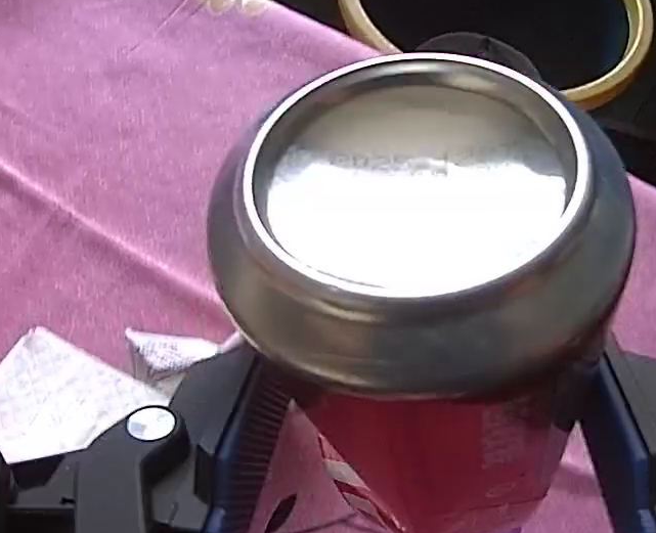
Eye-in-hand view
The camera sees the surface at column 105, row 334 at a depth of 10.4 inches.
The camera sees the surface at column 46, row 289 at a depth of 10.7 inches.
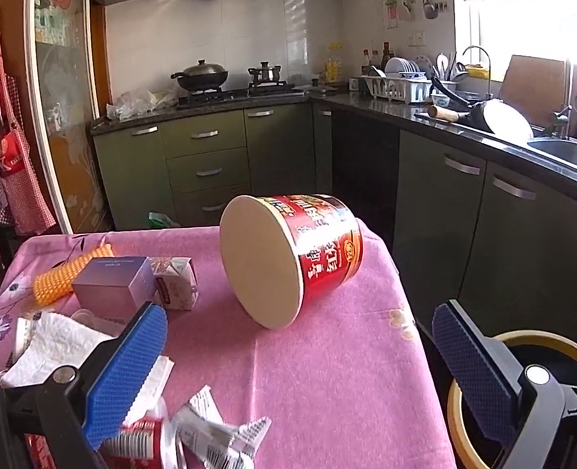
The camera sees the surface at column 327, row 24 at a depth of 80.7 inches.
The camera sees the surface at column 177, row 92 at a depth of 77.8 inches.
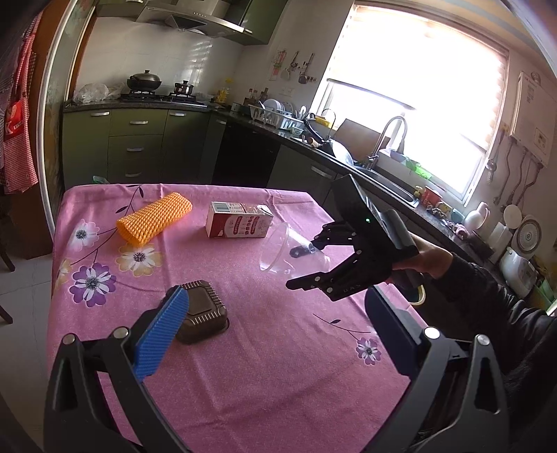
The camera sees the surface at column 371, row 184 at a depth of 34.8 inches.
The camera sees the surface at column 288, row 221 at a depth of 19.6 inches.
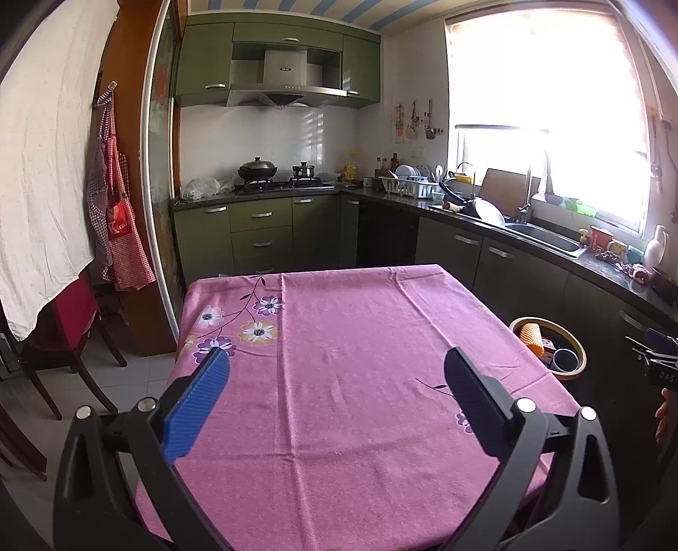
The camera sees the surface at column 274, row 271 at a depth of 78.7 inches.
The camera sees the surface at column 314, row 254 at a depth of 82.5 inches.
